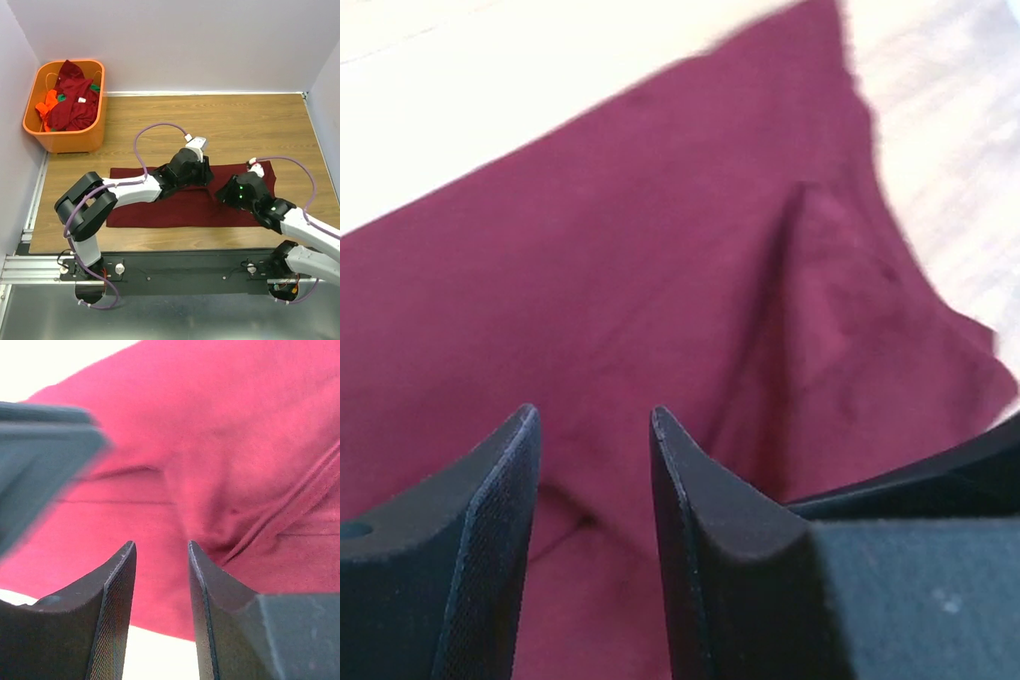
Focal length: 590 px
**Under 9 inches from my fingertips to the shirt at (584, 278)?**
Yes.

